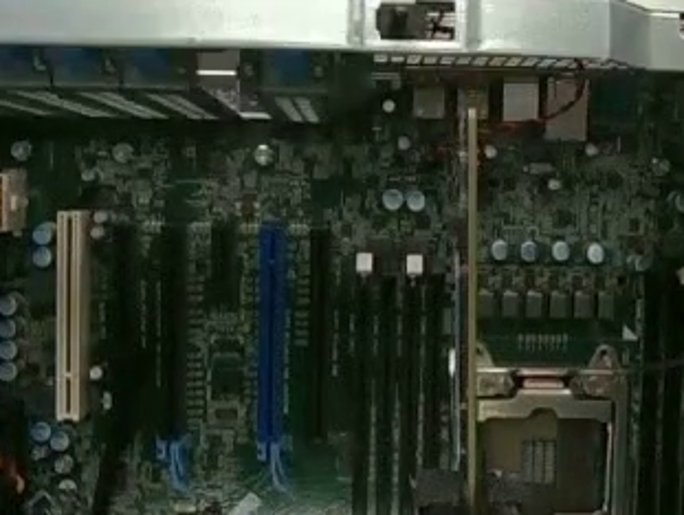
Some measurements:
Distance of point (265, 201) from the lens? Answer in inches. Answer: 14.6 in
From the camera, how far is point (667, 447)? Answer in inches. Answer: 14.6 in
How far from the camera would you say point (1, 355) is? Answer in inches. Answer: 14.6 in
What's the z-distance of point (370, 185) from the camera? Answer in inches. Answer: 14.6 in
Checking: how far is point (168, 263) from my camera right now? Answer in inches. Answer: 14.7 in
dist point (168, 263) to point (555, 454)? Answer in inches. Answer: 7.3 in
